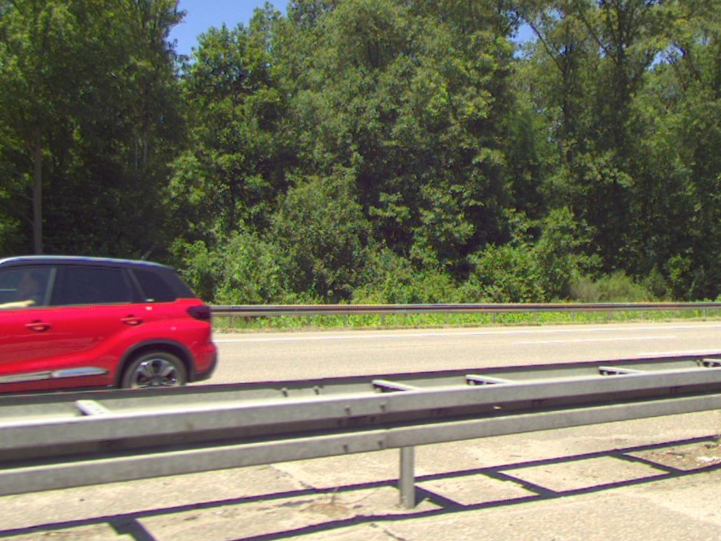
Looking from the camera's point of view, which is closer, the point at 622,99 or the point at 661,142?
the point at 622,99

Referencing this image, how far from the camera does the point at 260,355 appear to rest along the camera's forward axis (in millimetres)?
8597

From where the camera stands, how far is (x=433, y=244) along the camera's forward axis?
47.7 meters

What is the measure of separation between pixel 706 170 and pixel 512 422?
56.6m

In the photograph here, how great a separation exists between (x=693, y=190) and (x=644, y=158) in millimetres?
5105

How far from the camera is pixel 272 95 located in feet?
171

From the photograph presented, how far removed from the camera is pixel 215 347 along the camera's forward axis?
8.31m

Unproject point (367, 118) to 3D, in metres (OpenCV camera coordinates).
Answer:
(0.45, -8.94, 47.36)

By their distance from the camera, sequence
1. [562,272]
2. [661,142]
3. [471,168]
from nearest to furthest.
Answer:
[471,168] < [562,272] < [661,142]

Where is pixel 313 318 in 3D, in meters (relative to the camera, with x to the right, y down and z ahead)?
(-0.55, 0.53, 8.94)

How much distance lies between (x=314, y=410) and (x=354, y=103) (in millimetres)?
45448

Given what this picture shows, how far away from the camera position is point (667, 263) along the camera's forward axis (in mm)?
55122

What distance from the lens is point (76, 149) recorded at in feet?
160

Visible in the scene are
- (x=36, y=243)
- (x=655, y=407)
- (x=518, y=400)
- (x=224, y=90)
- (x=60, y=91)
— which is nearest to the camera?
(x=518, y=400)

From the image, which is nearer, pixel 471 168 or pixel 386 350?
pixel 386 350

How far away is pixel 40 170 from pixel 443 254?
23.9m

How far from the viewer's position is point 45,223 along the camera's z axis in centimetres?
4626

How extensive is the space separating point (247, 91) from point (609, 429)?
46.9 m

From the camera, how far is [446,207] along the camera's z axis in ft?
162

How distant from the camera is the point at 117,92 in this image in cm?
4846

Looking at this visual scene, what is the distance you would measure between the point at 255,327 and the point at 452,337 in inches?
426

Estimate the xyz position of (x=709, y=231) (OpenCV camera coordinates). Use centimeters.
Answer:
(2516, -266, 5576)
